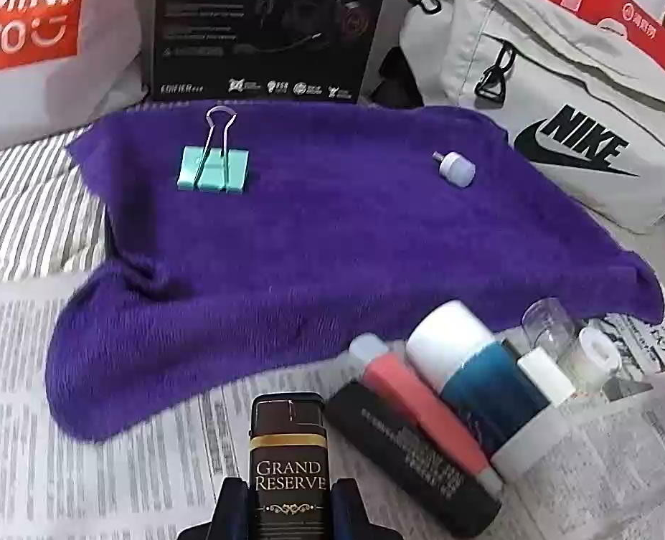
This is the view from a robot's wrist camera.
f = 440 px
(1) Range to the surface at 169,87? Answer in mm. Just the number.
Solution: 383
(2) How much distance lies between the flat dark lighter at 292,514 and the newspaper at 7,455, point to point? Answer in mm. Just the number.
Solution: 115
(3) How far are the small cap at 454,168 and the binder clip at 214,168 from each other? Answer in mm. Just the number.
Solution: 184
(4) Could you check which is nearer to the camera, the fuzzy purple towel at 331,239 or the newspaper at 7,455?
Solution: newspaper
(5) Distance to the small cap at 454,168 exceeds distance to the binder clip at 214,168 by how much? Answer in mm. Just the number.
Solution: 72
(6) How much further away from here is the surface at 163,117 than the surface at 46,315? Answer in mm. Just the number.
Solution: 109
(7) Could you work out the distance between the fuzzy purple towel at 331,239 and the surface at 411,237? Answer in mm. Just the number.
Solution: 53
